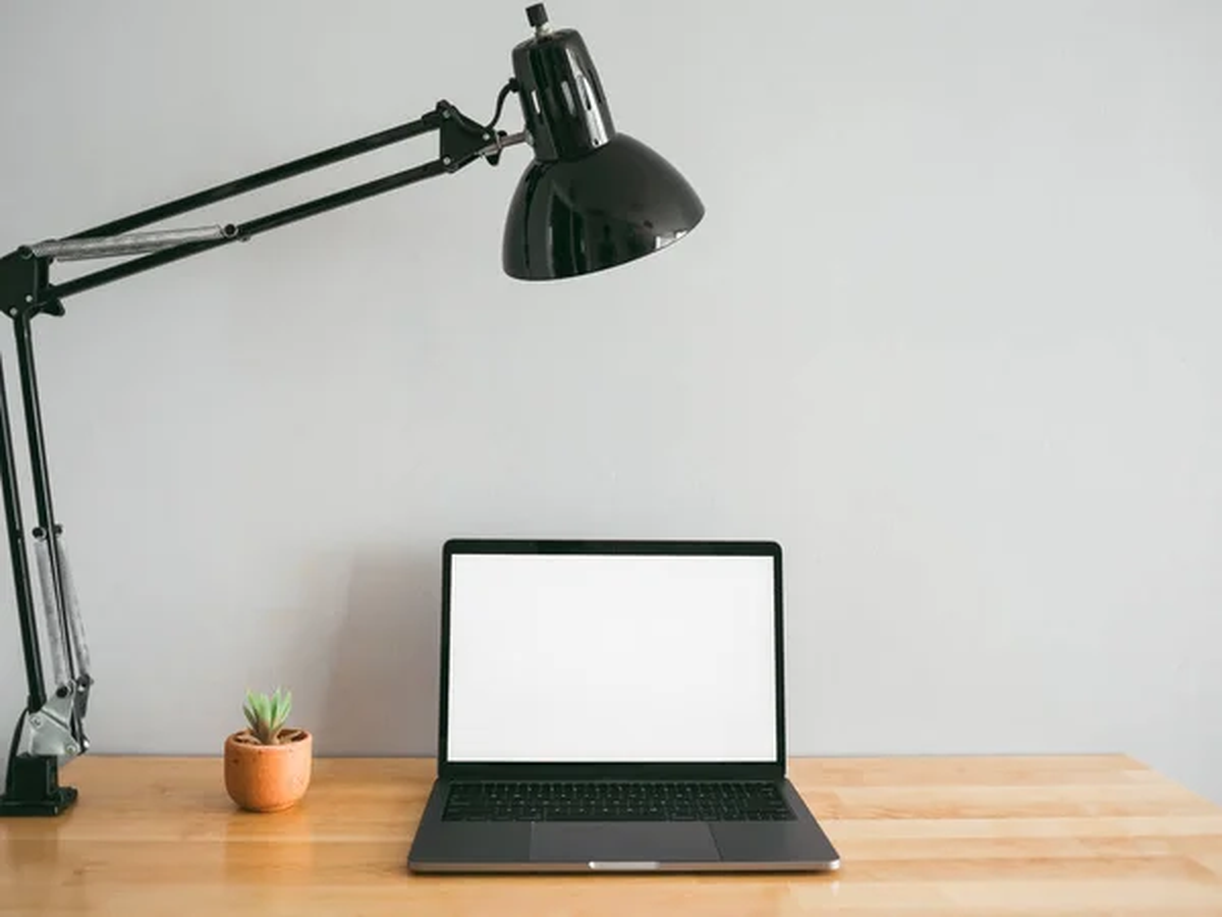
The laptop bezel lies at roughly 1.59 metres from the camera.
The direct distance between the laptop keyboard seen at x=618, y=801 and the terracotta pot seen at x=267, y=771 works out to 0.29 metres.
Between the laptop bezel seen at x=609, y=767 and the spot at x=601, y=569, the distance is 0.17 metres.
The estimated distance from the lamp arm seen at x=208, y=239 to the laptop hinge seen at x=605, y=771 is 0.56 metres.
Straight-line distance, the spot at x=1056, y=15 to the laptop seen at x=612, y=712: 0.76 metres.
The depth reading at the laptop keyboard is 1.54 metres.
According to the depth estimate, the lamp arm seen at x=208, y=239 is 1.46 metres from the camera.
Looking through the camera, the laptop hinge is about 1.59 metres away.
